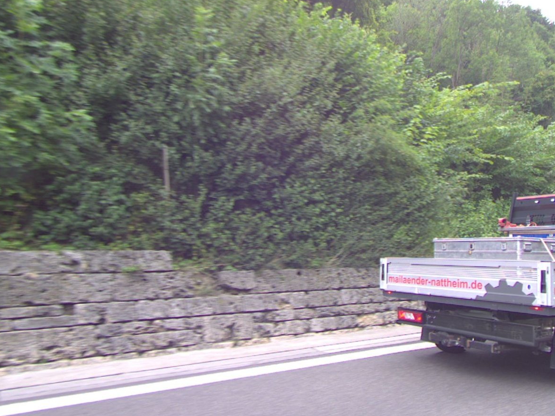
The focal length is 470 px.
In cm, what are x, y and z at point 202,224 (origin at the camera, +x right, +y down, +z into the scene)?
(-114, 23, 702)

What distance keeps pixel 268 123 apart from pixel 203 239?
85.5 inches

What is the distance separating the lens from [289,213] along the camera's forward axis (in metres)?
7.86

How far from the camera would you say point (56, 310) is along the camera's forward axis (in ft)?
18.4

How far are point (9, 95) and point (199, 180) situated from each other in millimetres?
2849

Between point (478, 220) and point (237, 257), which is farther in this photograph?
point (237, 257)

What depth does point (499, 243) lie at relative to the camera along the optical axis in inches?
230

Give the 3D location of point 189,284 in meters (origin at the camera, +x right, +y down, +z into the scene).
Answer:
(-1.27, 1.05, 6.59)

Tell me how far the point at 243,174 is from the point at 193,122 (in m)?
1.10

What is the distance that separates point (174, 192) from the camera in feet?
24.9

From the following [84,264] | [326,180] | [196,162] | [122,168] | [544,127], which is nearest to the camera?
[84,264]

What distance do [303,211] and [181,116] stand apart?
8.50ft

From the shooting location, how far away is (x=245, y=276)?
7.10 metres

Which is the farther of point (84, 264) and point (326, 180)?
point (326, 180)

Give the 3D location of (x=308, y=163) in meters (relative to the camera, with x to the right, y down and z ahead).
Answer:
(0.56, -0.77, 8.53)

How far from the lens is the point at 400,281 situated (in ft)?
14.3

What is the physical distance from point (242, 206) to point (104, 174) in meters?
2.15

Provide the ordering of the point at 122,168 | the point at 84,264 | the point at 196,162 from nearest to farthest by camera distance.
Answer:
the point at 84,264
the point at 122,168
the point at 196,162

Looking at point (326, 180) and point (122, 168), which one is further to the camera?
point (326, 180)

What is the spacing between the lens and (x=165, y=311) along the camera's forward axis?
6.35m

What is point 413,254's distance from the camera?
4.69m

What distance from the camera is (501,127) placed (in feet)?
49.6

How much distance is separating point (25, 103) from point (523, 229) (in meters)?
6.47
